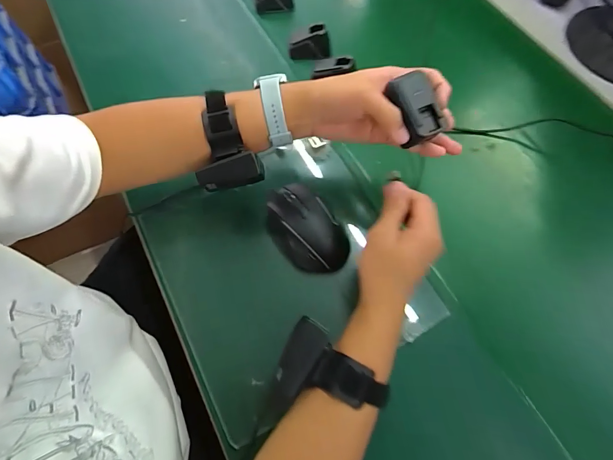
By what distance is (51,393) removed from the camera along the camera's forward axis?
0.952ft

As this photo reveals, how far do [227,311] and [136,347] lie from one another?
11.7cm

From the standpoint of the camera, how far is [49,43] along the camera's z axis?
1026 millimetres

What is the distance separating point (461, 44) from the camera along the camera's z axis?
61.0 cm

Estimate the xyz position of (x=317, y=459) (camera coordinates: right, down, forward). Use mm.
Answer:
(10, 204, 303)

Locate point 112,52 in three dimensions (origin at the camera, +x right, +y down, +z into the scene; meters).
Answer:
(-0.325, -0.296, 0.570)

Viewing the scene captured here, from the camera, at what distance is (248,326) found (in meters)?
0.461

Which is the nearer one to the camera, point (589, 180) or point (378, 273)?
point (378, 273)

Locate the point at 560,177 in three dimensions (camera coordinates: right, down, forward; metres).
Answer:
(0.358, -0.074, 0.480)

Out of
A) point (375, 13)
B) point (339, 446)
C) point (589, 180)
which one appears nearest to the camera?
point (339, 446)

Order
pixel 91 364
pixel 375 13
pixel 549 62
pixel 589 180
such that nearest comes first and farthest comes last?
pixel 91 364 < pixel 589 180 < pixel 549 62 < pixel 375 13

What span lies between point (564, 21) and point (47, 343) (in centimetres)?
86.4

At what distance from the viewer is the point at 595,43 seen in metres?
0.550

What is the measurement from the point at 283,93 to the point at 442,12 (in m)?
0.431

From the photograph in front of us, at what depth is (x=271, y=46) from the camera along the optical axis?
570mm

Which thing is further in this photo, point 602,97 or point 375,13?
point 375,13

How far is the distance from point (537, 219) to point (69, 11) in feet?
2.754

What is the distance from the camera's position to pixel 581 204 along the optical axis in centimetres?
47.9

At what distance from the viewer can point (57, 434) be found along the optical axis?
0.928 ft

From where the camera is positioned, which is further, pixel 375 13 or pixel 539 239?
pixel 375 13

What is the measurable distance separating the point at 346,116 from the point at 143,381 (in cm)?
36.7

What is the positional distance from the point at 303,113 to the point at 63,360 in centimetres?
32.8

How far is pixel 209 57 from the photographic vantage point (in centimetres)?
56.8
